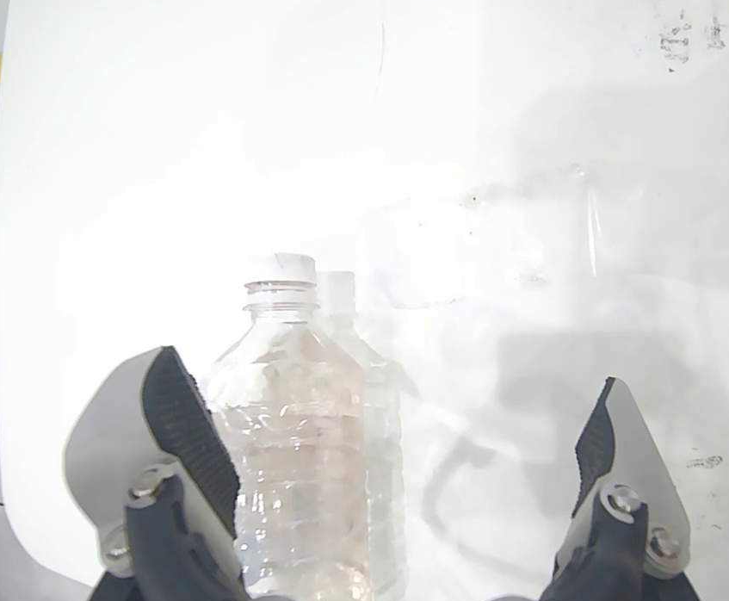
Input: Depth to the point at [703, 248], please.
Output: Maybe 5.9 inches.
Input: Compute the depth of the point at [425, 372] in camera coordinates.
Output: Its depth is about 7.4 inches.
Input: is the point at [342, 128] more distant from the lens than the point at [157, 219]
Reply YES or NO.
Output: NO
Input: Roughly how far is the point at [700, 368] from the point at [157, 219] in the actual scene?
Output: Around 10.9 inches.
